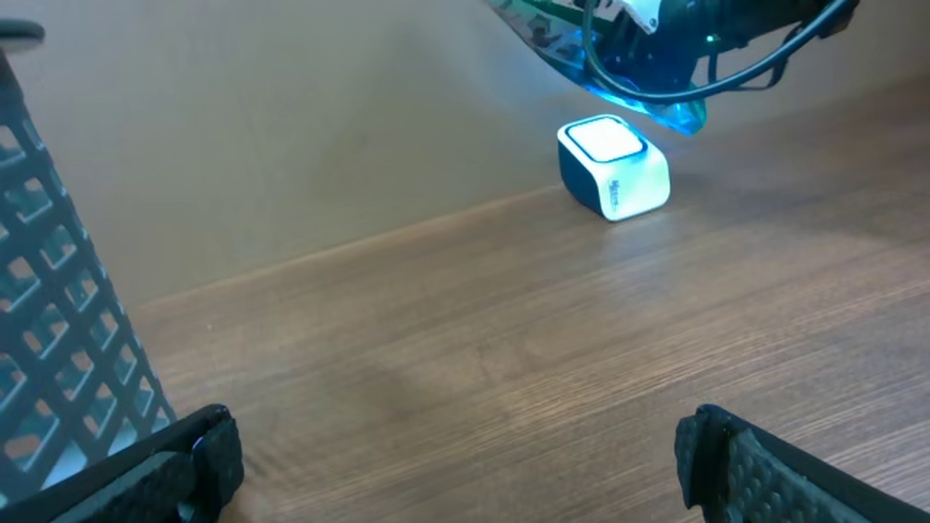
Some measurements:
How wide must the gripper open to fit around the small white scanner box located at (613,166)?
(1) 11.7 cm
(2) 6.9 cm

(1) 11.7 cm

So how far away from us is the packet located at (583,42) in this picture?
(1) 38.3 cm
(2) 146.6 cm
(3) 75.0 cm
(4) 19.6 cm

(1) 38.3 cm

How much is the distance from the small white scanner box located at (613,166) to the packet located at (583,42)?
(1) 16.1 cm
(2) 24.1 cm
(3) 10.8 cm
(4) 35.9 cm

(1) 16.1 cm

